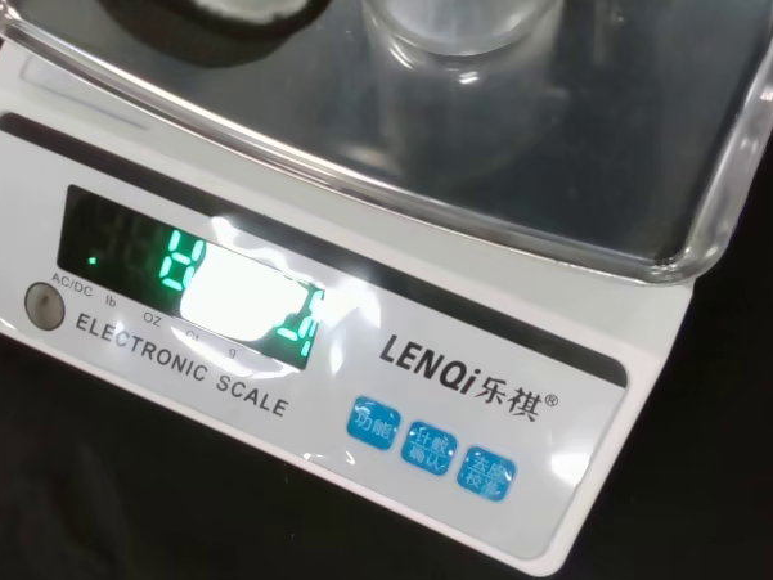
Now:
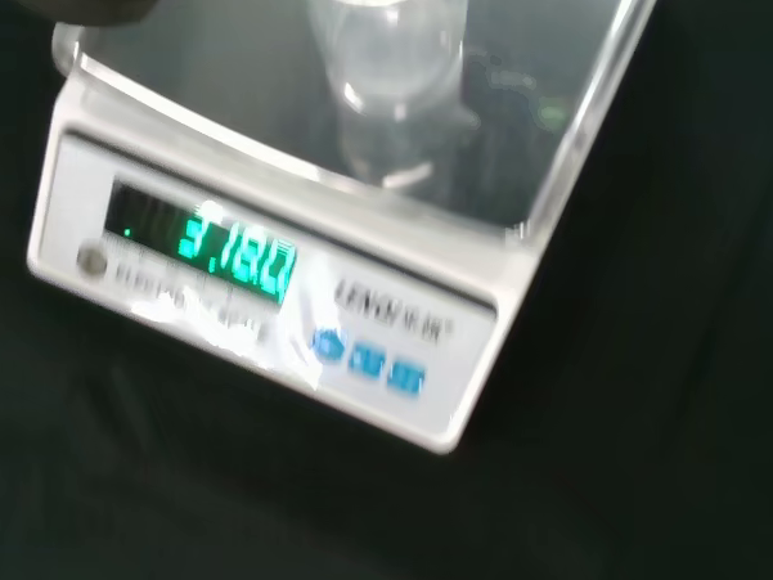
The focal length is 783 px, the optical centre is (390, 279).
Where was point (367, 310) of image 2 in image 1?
[429, 376]
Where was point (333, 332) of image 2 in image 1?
[380, 407]
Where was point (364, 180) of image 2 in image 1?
[426, 186]
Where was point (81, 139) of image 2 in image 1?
[22, 131]
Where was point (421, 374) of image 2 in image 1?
[508, 472]
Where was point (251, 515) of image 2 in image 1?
out of view
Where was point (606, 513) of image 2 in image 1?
out of view
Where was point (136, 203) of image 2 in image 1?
[102, 222]
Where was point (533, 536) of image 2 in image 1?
out of view
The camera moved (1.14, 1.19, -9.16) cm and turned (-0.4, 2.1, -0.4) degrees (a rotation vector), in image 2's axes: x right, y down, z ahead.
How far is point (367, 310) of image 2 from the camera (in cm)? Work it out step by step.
Same point in image 1: (429, 376)
Lens distortion: small
With the camera's turn undone = (429, 376) rotated by (0.4, -2.1, 0.4) degrees = (400, 371)
Shift in y = 371 - 310 = 61 px
Pixels from centre = 371 - 279 = 92 px
Depth = (focal length * move down - pixels from centre * move ahead) / shift = (783 * 1.19 - 92 * (-9.16)) / 61 = (931.77 - (-842.72)) / 61 = 1774.49 / 61 = 29.1 cm
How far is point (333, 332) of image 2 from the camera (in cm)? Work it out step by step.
Same point in image 1: (380, 407)
Lens distortion: small
With the camera's turn undone = (380, 407) rotated by (0.4, -2.1, 0.4) degrees = (350, 401)
Shift in y = 401 - 332 = 69 px
Pixels from centre = 401 - 279 = 122 px
Depth = (focal length * move down - pixels from centre * move ahead) / shift = (783 * 1.19 - 122 * (-9.16)) / 69 = (931.77 - (-1117.52)) / 69 = 2049.29 / 69 = 29.7 cm
